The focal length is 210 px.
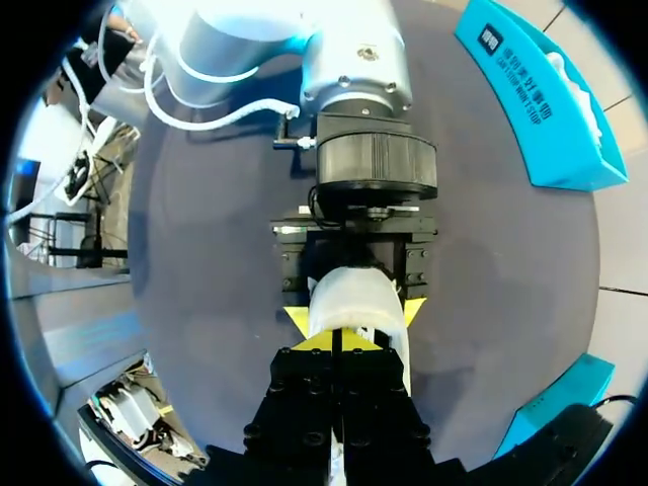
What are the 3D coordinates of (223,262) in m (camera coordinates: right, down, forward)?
(-0.131, 0.015, 0.219)

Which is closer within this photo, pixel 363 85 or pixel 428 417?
pixel 363 85

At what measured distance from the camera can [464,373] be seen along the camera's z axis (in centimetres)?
21.0

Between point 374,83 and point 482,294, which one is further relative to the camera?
point 482,294

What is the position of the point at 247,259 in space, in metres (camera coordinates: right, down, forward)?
(-0.099, 0.011, 0.218)

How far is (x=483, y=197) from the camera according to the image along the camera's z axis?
21.3 cm

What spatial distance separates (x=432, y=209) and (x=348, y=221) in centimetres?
11.5

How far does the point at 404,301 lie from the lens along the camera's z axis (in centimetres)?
17.5

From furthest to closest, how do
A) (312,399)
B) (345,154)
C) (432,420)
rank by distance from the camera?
(432,420) > (345,154) > (312,399)

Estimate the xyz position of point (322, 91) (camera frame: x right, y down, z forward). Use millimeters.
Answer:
(-11, -116, 125)

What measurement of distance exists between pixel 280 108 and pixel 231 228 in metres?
0.139

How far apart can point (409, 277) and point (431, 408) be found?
0.209 m

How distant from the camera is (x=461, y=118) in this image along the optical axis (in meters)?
0.215

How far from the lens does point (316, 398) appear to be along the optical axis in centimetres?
6.2

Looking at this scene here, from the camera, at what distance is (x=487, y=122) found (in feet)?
0.700

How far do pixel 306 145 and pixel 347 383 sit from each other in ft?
0.528

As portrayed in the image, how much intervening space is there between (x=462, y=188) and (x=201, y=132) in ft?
1.154

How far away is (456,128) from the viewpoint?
215 mm

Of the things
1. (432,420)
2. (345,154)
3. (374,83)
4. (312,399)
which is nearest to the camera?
(312,399)

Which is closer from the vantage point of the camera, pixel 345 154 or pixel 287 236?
pixel 345 154

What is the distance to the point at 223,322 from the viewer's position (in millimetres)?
218

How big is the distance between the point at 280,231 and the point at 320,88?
0.113 m

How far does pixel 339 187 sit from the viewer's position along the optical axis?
9.2cm
